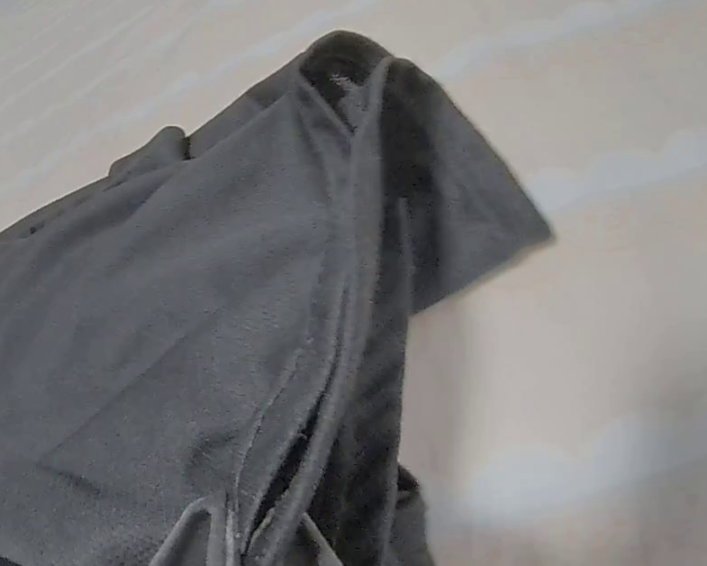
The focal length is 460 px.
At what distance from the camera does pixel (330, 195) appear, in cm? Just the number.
14.2

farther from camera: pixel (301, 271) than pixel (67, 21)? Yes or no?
no

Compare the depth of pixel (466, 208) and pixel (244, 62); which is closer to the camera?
pixel (466, 208)

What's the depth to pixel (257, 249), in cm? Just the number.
13.9

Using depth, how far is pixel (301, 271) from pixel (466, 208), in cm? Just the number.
5.2

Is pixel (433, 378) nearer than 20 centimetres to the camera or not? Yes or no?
yes

